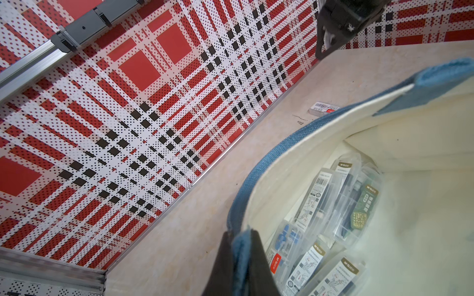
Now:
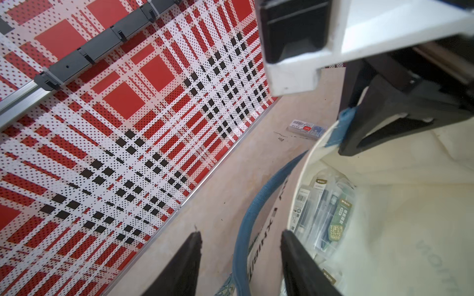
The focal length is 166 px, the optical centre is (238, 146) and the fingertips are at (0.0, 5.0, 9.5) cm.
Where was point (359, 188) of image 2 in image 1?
[387, 175]
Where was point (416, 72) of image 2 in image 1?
out of view
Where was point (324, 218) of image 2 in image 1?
[347, 204]
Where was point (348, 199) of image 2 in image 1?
[374, 185]
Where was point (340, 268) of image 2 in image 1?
[363, 258]
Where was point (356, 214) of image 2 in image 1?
[383, 203]
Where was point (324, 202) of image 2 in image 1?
[347, 187]
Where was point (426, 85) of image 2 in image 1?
out of view
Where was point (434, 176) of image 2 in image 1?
out of view
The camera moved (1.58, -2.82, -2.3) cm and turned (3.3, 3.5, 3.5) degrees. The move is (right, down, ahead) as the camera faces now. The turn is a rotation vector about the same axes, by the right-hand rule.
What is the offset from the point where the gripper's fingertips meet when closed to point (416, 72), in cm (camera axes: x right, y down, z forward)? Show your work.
Match in image 1: out of view, so can't triangulate
Estimated depth ≈ 8.6 cm
Right of the camera ≈ 9.3 cm
Down from the camera ≈ -3.6 cm
Offset = (right, down, depth) - fingertips = (9.3, -3.6, 8.6) - (0.0, 5.0, 9.5) = (9.3, -8.6, -0.9) cm
Would the fingertips close on that exact spot? no
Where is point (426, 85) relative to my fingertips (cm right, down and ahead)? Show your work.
Match in image 1: out of view, so can't triangulate
Estimated depth ≈ 8.4 cm
Right of the camera ≈ 9.5 cm
Down from the camera ≈ -2.9 cm
Offset = (right, down, depth) - fingertips = (9.5, -2.9, 8.4) - (0.0, 5.0, 9.5) = (9.5, -7.9, -1.1) cm
Would the fingertips close on that exact spot? no
